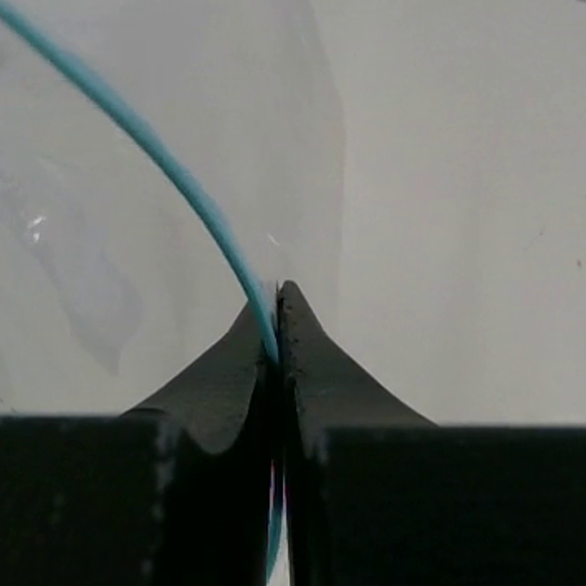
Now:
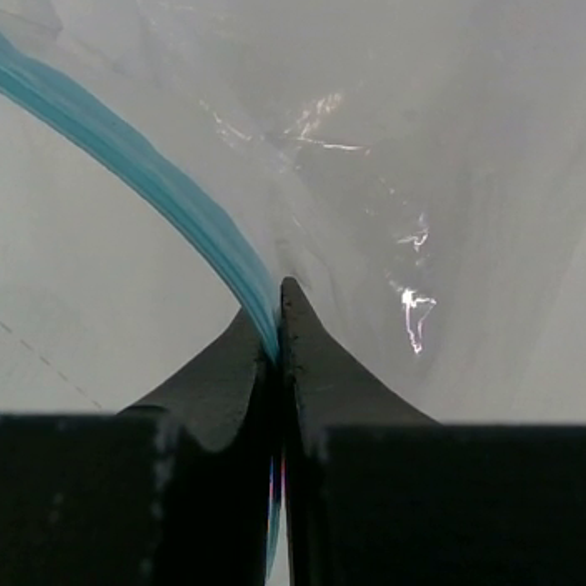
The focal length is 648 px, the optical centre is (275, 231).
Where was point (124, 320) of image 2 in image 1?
[11, 400]
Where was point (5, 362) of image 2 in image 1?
out of view
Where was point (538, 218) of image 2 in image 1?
[305, 242]
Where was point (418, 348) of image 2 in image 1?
hidden
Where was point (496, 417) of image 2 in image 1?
hidden
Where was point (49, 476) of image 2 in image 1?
on the gripper
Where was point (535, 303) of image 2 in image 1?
[316, 303]
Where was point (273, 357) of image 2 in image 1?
on the gripper
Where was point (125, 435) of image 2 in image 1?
on the gripper
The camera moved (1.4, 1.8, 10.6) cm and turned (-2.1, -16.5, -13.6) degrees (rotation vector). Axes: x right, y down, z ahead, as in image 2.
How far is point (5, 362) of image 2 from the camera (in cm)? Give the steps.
Match in image 1: out of view, so can't triangulate
Estimated depth ≈ 33.1 cm
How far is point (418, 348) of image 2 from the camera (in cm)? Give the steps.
Match in image 1: hidden, so can't triangulate
Estimated depth ≈ 32.7 cm
